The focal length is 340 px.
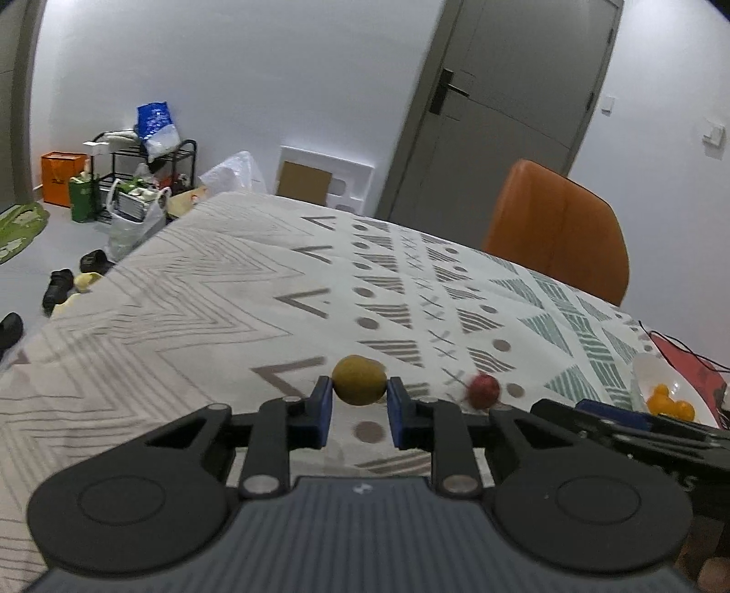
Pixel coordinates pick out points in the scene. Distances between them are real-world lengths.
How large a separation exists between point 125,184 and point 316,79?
3.344 feet

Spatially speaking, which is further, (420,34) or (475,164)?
(475,164)

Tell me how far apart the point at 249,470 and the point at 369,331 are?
7.68 inches

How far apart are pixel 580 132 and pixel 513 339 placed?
1666 millimetres

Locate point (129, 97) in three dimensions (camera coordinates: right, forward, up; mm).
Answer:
(-1284, 1283, 1152)

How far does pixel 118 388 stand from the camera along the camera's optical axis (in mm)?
154

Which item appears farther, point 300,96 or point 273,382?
point 300,96

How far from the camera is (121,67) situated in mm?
1172

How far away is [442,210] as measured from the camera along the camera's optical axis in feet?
5.341

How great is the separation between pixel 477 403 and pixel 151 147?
171.5 cm

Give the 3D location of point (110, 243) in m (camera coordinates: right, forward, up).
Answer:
(-1.197, 1.278, 0.296)

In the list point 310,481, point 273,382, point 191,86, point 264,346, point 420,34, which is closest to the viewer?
point 310,481

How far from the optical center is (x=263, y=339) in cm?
22.1

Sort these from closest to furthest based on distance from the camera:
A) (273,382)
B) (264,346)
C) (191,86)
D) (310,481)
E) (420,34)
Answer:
1. (310,481)
2. (273,382)
3. (264,346)
4. (420,34)
5. (191,86)

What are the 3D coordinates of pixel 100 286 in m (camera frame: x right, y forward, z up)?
(-0.206, 0.210, 0.016)

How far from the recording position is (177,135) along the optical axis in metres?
1.382

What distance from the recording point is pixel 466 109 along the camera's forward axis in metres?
1.339

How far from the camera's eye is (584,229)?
2.302ft

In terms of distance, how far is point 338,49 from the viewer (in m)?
1.216

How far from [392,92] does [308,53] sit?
1.434 feet

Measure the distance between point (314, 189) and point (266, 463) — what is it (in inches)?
63.66

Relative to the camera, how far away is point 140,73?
1215 mm

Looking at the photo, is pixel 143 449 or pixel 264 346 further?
pixel 264 346
